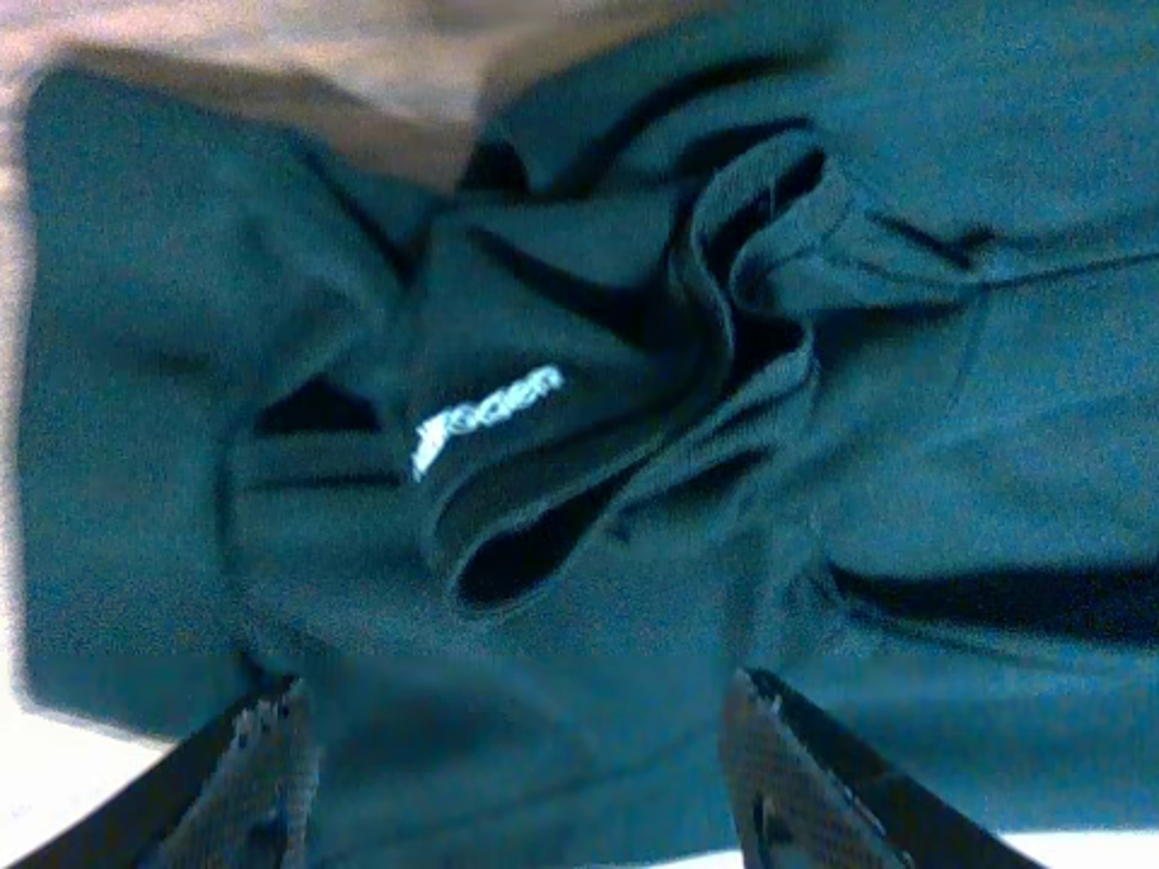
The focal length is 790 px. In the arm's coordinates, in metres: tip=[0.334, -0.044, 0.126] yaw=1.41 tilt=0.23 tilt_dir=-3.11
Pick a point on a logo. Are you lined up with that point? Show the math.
Logo: pixel (457, 421)
Going straight down, the gripper lands at: (531, 519)
Offset right in the picture ≈ -0.017 m
Offset up in the picture ≈ 0.018 m
Picture right, in the arm's axes = (cos(yaw), sin(yaw)) = (cos(1.41), sin(1.41)) = (0.160, 0.987)
Picture up, in the arm's axes = (-sin(yaw), cos(yaw)) = (-0.987, 0.160)
Move = offset right × picture right + offset up × picture up = -0.017 × (0.160, 0.987) + 0.018 × (-0.987, 0.160) = (-0.020, -0.014) m
New position = tip + move = (0.334, -0.044) + (-0.020, -0.014) = (0.314, -0.058) m
Length of the move = √((-0.020)² + (-0.014)²) = 0.024 m
Lined up (within 0.02 m)? 0.024 ≥ 0.02, so no
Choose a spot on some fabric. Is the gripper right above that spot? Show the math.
Fabric: pixel (785, 389)
Going straight down, the gripper lands at: (531, 519)
Offset right in the picture ≈ 0.056 m
Offset up in the picture ≈ 0.025 m
Picture right, in the arm's axes = (cos(yaw), sin(yaw)) = (cos(1.41), sin(1.41)) = (0.160, 0.987)
Picture up, in the arm's axes = (-sin(yaw), cos(yaw)) = (-0.987, 0.160)
Move = offset right × picture right + offset up × picture up = 0.056 × (0.160, 0.987) + 0.025 × (-0.987, 0.160) = (-0.016, 0.059) m
New position = tip + move = (0.334, -0.044) + (-0.016, 0.059) = (0.318, 0.015) m
Length of the move = √((-0.016)² + 0.059²) = 0.061 m
Lined up (within 0.02 m)? 0.061 ≥ 0.02, so no
